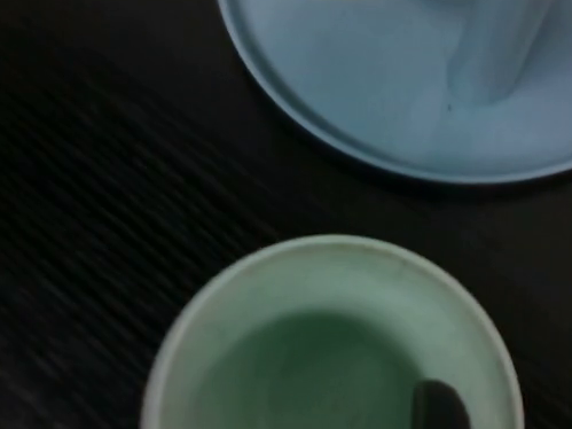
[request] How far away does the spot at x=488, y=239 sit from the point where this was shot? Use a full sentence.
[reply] In this image, the depth of the spot at x=488, y=239 is roughly 9.3 inches.
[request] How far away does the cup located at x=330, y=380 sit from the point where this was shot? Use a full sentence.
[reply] In this image, the depth of the cup located at x=330, y=380 is roughly 8.7 inches.
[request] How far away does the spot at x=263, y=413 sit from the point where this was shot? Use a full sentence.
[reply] In this image, the depth of the spot at x=263, y=413 is roughly 8.5 inches.
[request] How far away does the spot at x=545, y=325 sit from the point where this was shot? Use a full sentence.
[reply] In this image, the depth of the spot at x=545, y=325 is roughly 9.0 inches.
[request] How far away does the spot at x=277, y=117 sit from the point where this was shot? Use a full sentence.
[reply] In this image, the depth of the spot at x=277, y=117 is roughly 10.0 inches.
